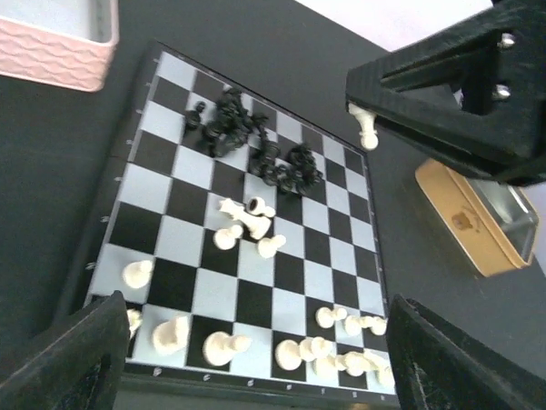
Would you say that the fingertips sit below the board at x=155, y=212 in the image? yes
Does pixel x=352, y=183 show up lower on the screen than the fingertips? no
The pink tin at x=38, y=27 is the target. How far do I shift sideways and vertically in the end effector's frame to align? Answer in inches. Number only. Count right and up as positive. [-5.5, 2.8]
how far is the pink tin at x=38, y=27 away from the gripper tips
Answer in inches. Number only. 9.2
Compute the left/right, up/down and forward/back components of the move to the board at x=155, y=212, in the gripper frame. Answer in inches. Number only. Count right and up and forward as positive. [-2.9, -1.8, 5.7]
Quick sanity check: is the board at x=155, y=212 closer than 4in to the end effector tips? no
